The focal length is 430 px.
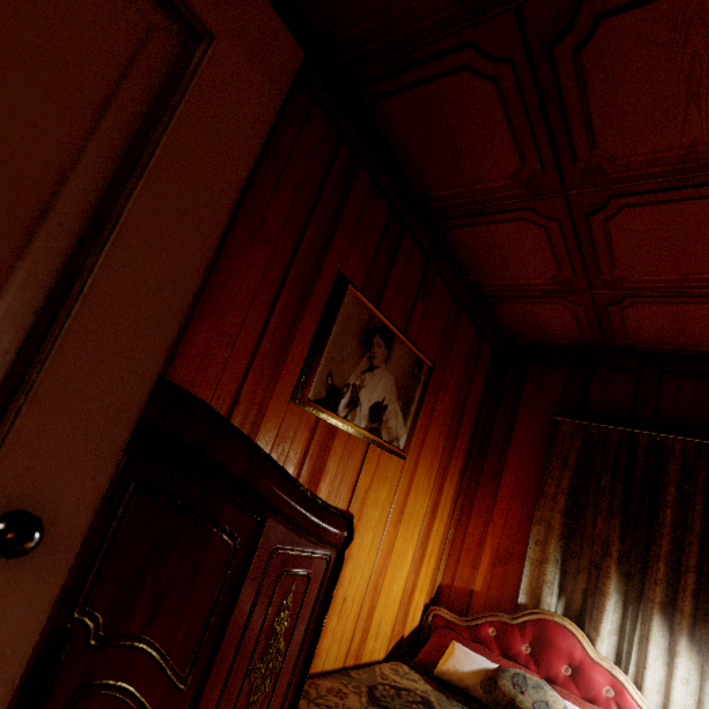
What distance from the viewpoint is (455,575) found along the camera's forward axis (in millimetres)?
3112

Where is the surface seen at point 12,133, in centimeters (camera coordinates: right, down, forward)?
(-39, -25, 52)

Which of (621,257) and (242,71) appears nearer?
(242,71)

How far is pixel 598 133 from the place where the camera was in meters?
1.69

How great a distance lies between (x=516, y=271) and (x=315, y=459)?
1673mm

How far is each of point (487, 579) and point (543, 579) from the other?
408 millimetres

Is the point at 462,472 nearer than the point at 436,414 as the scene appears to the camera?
No

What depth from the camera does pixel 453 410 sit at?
3064 mm

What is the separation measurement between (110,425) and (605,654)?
2.97 meters

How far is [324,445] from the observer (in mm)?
2014

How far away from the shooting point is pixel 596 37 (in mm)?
1413

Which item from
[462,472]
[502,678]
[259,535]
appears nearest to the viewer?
[259,535]

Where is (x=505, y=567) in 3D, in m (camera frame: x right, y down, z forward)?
(1.06, 1.50, 2.96)

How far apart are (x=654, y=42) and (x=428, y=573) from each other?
2.98 metres

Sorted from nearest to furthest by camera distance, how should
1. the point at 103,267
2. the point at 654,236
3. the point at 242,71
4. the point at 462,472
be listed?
the point at 103,267
the point at 242,71
the point at 654,236
the point at 462,472

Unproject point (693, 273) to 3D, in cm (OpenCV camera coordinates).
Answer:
(169, -39, 220)

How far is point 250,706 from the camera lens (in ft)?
3.57

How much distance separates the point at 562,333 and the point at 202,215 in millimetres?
3048

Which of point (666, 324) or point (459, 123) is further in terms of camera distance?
point (666, 324)

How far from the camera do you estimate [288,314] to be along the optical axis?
1.79 metres

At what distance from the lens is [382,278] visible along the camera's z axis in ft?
7.46

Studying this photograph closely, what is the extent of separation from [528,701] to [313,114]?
292 cm

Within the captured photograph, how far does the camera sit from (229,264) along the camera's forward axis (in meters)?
1.56
